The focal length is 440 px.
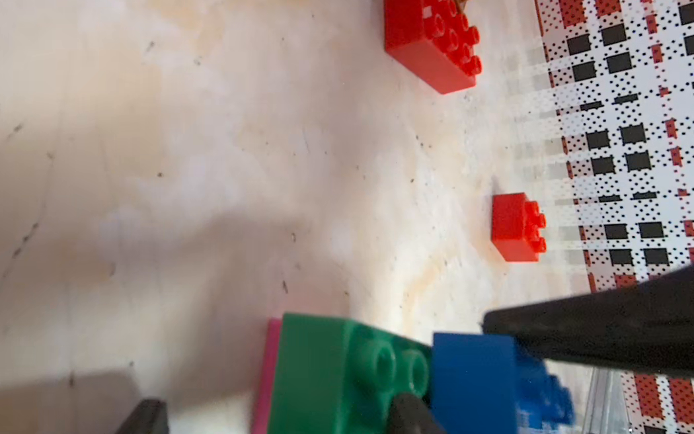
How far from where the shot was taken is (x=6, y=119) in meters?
0.074

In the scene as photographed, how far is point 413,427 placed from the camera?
9.0 centimetres

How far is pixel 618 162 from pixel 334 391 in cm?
59.5

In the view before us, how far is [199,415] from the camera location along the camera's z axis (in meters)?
0.111

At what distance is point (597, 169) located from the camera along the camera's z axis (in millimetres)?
603

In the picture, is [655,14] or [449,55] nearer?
[449,55]

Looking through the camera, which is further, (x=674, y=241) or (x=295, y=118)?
(x=674, y=241)

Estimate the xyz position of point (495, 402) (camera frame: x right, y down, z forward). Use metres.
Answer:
(0.032, 0.039, 0.114)

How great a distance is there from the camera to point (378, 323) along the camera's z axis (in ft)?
0.602

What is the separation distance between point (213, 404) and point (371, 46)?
0.149 m

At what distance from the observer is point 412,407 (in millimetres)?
96

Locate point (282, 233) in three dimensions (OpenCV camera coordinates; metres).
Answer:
(-0.021, 0.005, 0.140)

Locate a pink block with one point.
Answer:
(268, 386)

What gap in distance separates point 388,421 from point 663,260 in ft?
2.031

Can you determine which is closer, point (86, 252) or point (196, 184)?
point (86, 252)

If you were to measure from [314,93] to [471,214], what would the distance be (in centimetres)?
15.4

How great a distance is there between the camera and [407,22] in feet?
0.668

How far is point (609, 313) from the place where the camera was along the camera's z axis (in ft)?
0.369
